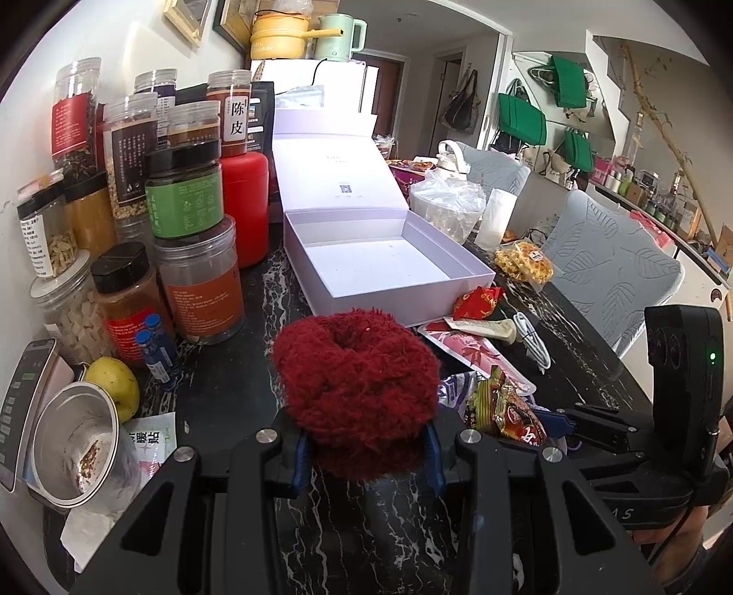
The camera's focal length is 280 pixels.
The scene depth at point 453,326 is 11.8 in.
A string stretched from point 556,211 to point 378,274 would measure 89.0 in.
Of point 385,242 and point 532,344, the more distant from the viewpoint is point 385,242.
A string stretched from point 377,438 to point 420,388 would measure 0.9 in.
Between point 420,388 and point 556,211, the one lying at greater depth is point 556,211.
